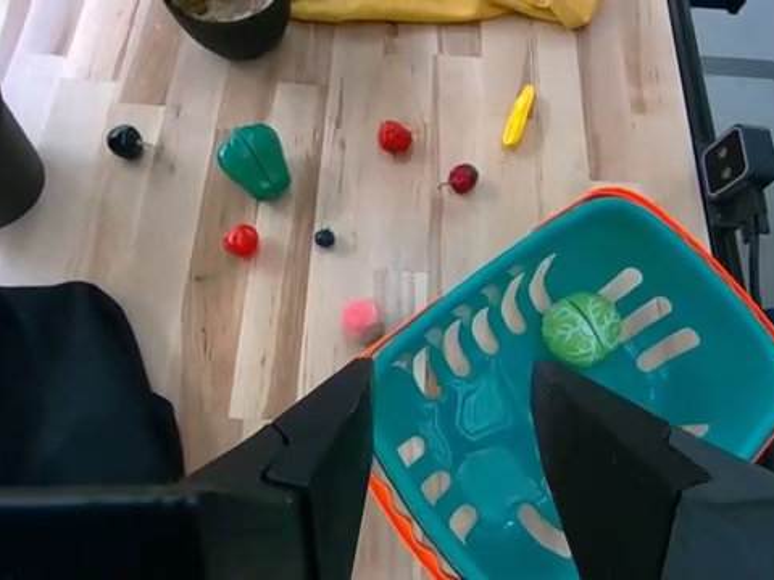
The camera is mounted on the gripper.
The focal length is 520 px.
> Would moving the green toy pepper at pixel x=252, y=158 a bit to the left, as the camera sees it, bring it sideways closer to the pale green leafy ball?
no
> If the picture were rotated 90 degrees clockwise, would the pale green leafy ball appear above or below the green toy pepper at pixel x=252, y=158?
below
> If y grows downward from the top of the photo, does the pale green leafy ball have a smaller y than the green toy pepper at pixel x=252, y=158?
no
